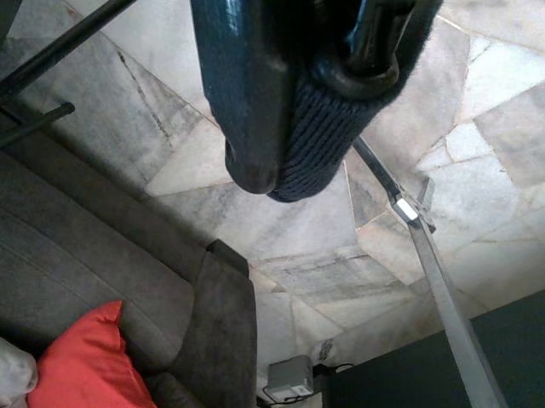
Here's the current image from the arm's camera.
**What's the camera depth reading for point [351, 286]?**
Roughly 1039 millimetres from the viewpoint.

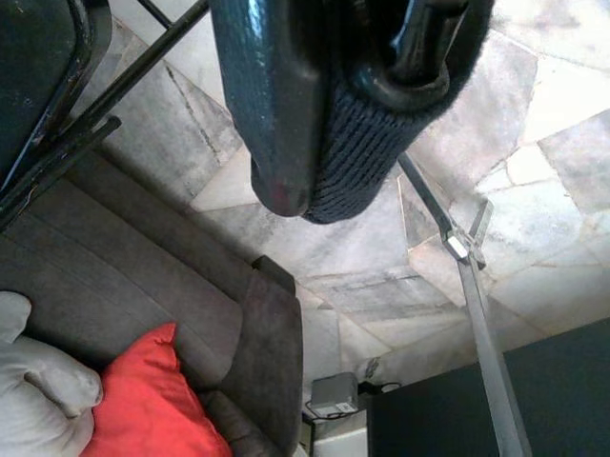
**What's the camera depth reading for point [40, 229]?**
Roughly 609 millimetres from the viewpoint.

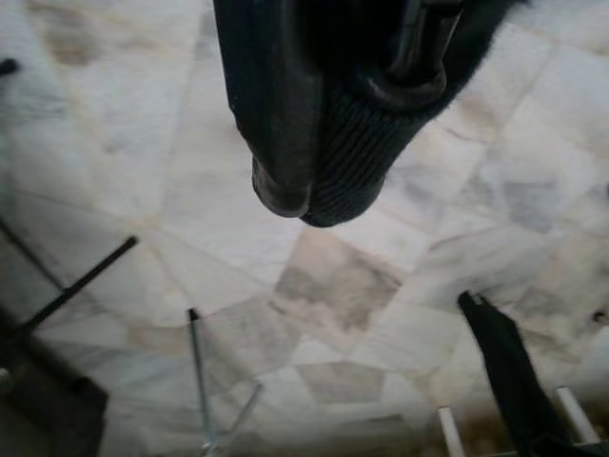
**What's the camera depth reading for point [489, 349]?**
Roughly 806 millimetres from the viewpoint.

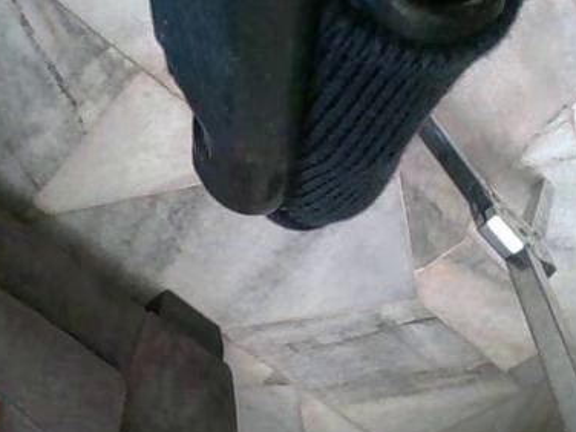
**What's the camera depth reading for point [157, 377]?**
Roughly 793 millimetres from the viewpoint.

